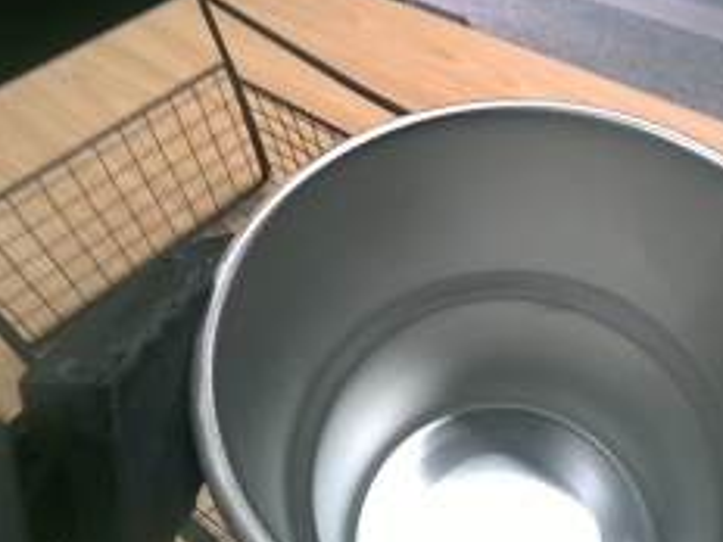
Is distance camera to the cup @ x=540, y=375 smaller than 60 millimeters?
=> no
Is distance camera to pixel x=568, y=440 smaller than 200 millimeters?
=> yes
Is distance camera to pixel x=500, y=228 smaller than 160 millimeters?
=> yes
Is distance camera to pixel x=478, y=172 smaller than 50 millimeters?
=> no
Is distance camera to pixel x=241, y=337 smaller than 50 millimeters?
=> no
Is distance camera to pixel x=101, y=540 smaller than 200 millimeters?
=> yes
